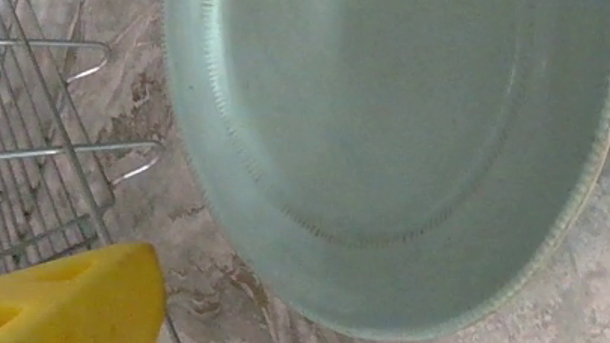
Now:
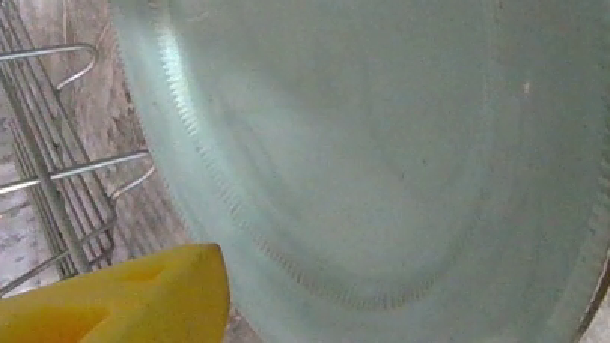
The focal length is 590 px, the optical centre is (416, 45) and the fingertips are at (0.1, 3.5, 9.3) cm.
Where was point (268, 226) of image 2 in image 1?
[290, 192]
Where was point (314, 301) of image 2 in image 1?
[330, 251]
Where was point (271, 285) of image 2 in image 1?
[289, 240]
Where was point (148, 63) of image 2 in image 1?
[191, 52]
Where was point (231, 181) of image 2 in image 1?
[257, 155]
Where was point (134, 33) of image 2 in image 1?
[183, 25]
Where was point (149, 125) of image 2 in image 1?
[182, 105]
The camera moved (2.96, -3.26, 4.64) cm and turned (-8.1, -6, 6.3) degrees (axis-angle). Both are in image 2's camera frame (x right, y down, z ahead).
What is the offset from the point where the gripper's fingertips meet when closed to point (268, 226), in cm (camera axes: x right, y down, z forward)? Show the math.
In image 1: (290, 192)
Lens distortion: small
With the camera's turn undone = (290, 192) rotated by (8.1, 6, -6.3) degrees = (367, 113)
Parallax in y = 113 - 226 = -113 px
Pixels from centre = 113 - 45 = 68 px
Depth = (focal length * move down - pixels from centre * move ahead) / parallax = (590 * (-3.26) - 68 * 4.64) / (-113) = (-1923.4 - 315.52) / (-113) = -2238.92 / (-113) = 19.8 cm
Right of the camera = (x - centre x) * depth / focal length = (268 - 416) * 19.8 / 590 = -5.0 cm
Down from the camera = (y - centre y) * depth / focal length = (226 - 45) * 19.8 / 590 = 6.1 cm
Offset = (right, down, depth) - fingertips = (-5.0, 6.1, 19.8) - (0.1, 3.5, 9.3) = (-5.1, 2.6, 10.5) cm
Between the fingers? no
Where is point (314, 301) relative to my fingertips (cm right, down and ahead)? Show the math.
In image 1: (330, 251)
Lens distortion: small
With the camera's turn undone = (330, 251) rotated by (8.1, 6, -6.3) degrees = (412, 165)
Parallax in y = 165 - 301 = -136 px
Pixels from centre = 165 - 45 = 120 px
Depth = (focal length * move down - pixels from centre * move ahead) / parallax = (590 * (-3.26) - 120 * 4.64) / (-136) = (-1923.4 - 556.8) / (-136) = -2480.2 / (-136) = 18.2 cm
Right of the camera = (x - centre x) * depth / focal length = (314 - 416) * 18.2 / 590 = -3.1 cm
Down from the camera = (y - centre y) * depth / focal length = (301 - 45) * 18.2 / 590 = 7.9 cm
Offset = (right, down, depth) - fingertips = (-3.1, 7.9, 18.2) - (0.1, 3.5, 9.3) = (-3.2, 4.4, 8.9) cm
Between the fingers? no
